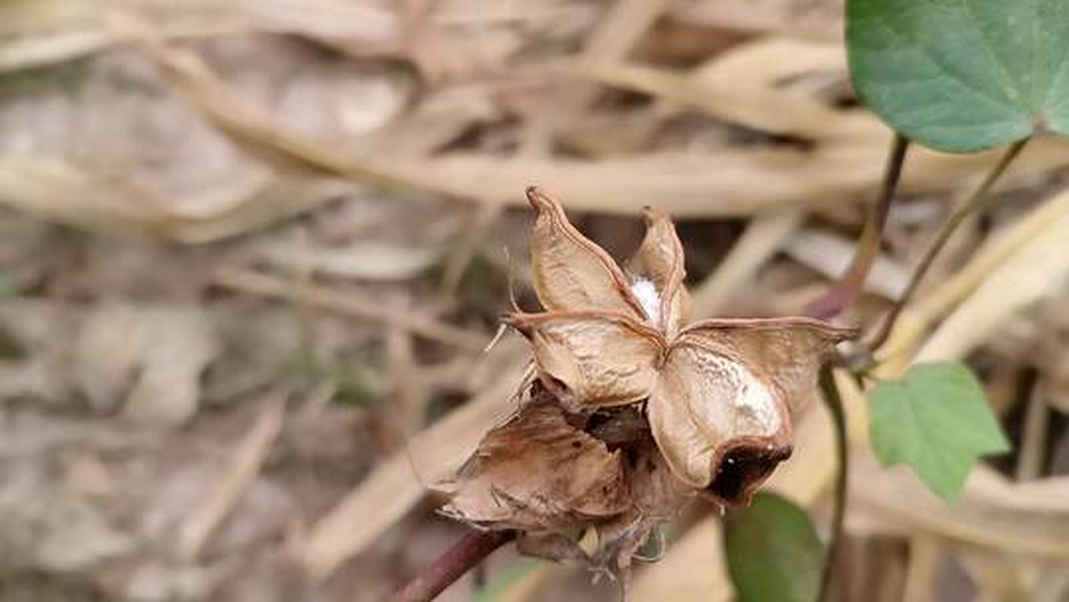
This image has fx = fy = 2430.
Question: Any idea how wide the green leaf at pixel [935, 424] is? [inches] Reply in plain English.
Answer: roughly 0.9 in

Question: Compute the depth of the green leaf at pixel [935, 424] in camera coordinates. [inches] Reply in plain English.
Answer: About 15.4 in from the camera.

